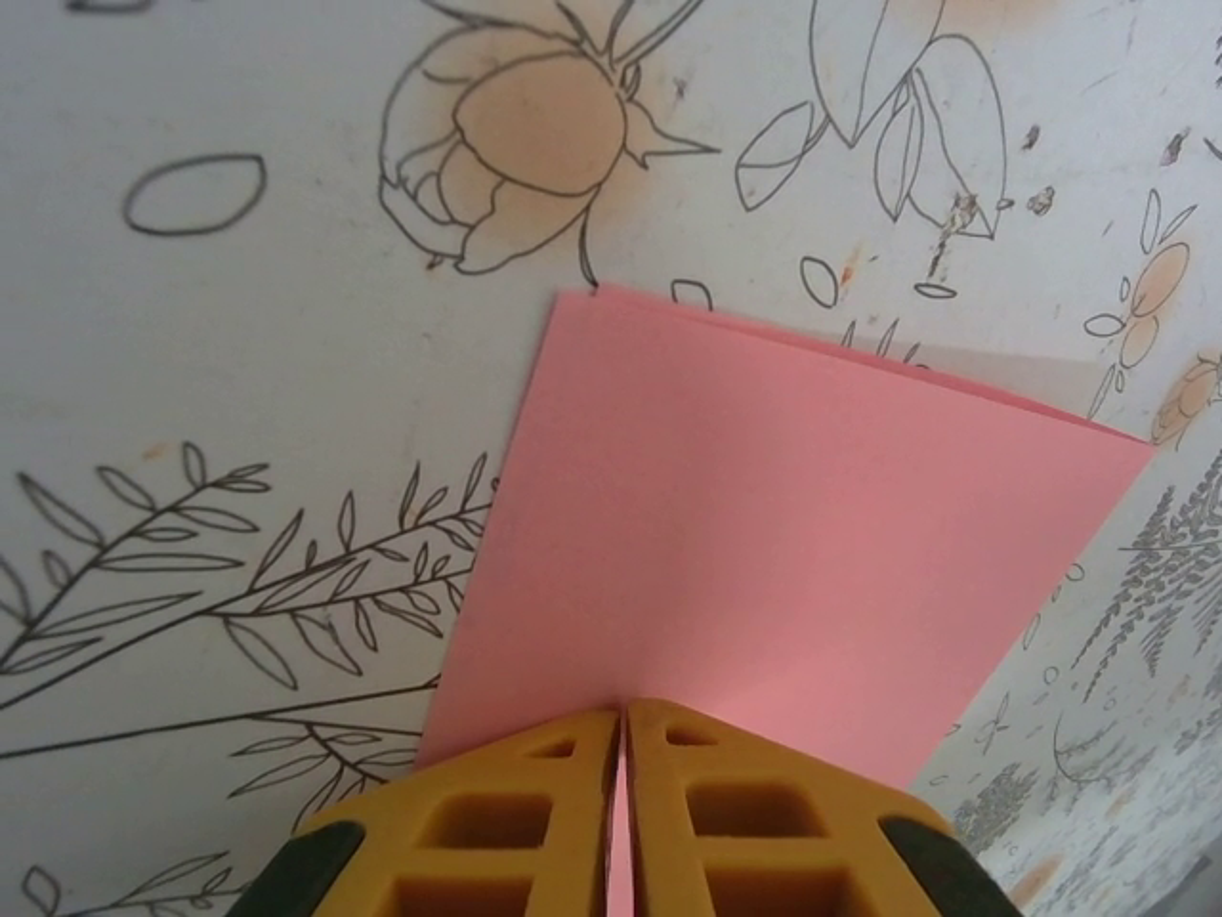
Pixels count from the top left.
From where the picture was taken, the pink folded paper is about 9.4cm away.
